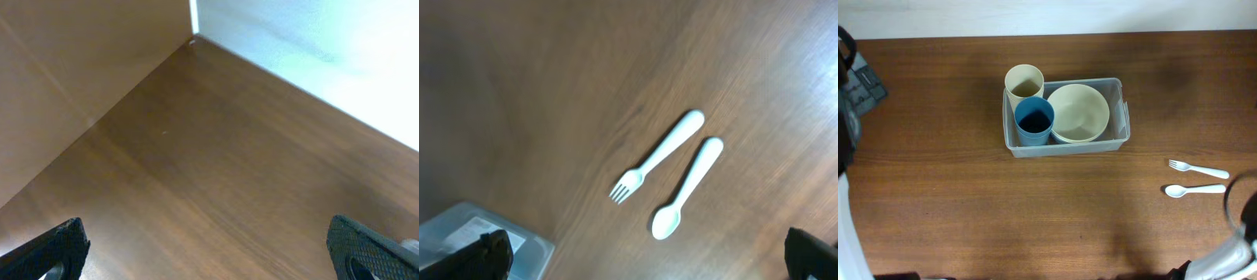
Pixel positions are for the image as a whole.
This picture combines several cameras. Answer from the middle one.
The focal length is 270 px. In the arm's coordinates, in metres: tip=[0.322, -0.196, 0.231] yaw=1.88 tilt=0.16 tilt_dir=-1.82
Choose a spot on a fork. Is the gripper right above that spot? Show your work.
Fork: pixel (656, 155)
Spot straight below the gripper: (669, 107)
Gap right in the image: about -0.012 m
Gap up in the image: about -0.058 m
Image right, in the arm's axes = (cos(yaw), sin(yaw)) = (cos(1.88), sin(1.88)) = (-0.304, 0.953)
Image up, in the arm's axes = (-sin(yaw), cos(yaw)) = (-0.953, -0.304)
Move = gap right * image right + gap up * image up = -0.012 * (-0.304, 0.953) + (-0.058) * (-0.953, -0.304) = (0.059, 0.006) m
New position = tip + move = (0.322, -0.196) + (0.059, 0.006) = (0.381, -0.190) m
Length of the move = sqrt(0.059^2 + 0.006^2) = 0.059 m
Lined up (within 0.02 m)? 0.059 >= 0.02, so no
